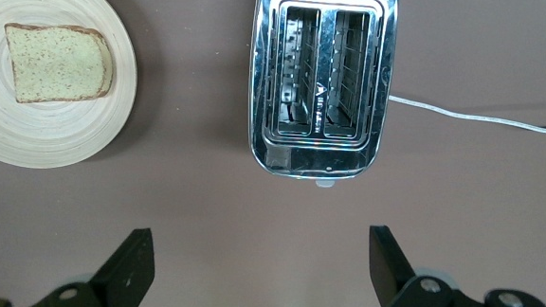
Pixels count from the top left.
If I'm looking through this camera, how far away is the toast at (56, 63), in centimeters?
I'd estimate 52.7 cm.

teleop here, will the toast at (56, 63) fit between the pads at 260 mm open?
yes

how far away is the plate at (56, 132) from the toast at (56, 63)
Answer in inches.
Around 4.3 in.

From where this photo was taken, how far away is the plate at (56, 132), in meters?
Estimated at 0.561 m.

